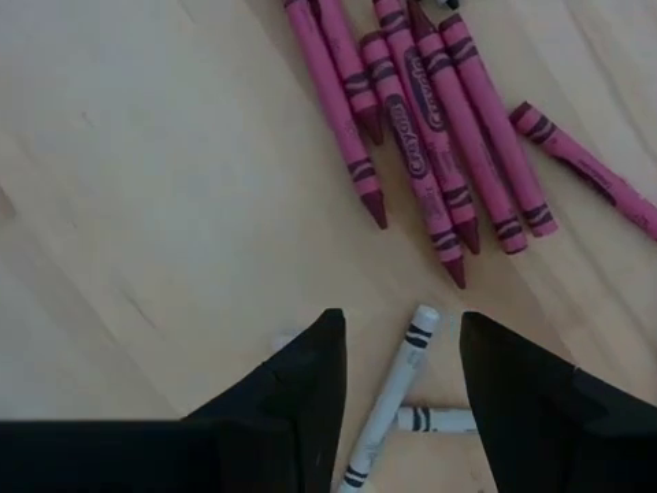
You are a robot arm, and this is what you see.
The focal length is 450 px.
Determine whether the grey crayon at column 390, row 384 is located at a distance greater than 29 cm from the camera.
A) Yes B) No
B
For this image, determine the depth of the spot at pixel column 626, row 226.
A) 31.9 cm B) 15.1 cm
B
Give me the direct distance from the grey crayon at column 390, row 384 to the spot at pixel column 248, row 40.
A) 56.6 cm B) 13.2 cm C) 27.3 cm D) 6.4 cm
B
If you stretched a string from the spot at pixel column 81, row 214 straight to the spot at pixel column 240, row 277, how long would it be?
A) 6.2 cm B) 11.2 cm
A
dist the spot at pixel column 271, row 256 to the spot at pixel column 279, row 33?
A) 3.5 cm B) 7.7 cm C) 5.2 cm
B
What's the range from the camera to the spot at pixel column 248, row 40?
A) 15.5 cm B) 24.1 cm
A
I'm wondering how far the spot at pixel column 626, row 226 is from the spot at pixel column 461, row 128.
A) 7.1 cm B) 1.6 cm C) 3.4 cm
A
